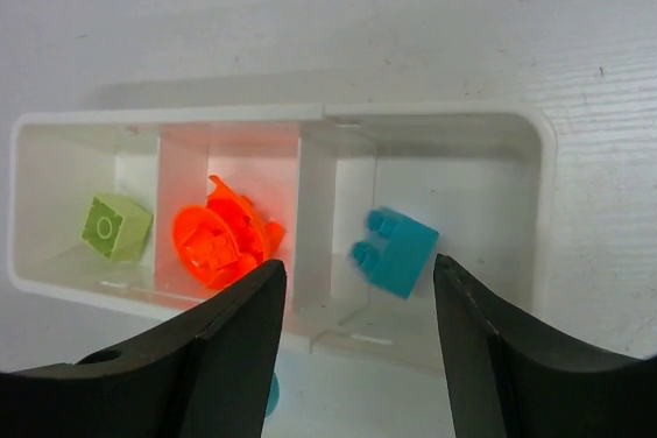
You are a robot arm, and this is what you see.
Move the white tray at (467, 167), not the camera: which way, horizontally, gets it centred in the image?
=> left
To get the white tray at (467, 167) to the cyan-blue lego at (394, 252), which way does it have to go in the frame: down or up?
=> down
With the gripper camera view in mind, would the cyan-blue lego at (394, 252) be wider than 40 mm? Yes or no?
=> No.
